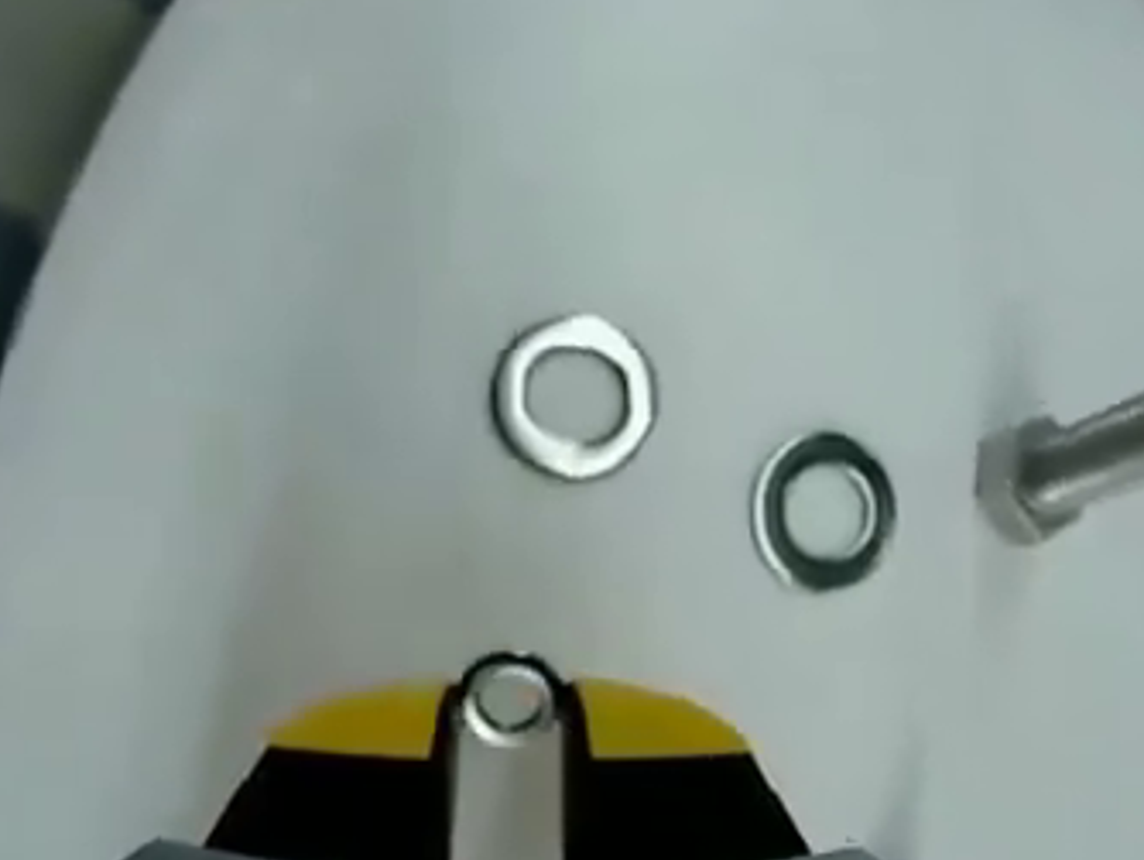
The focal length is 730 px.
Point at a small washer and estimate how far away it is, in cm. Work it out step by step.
Location: (573, 460)
Edges: (573, 316), (573, 481)
Apparent span = 481 - 316 = 165 px
Actual span ~ 3.6 cm
Depth = focal length * actual span / apparent span = 730 * 3.6 / 165 = 15.9 cm
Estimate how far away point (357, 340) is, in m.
0.16
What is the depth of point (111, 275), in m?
0.17
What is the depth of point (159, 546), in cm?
14.4
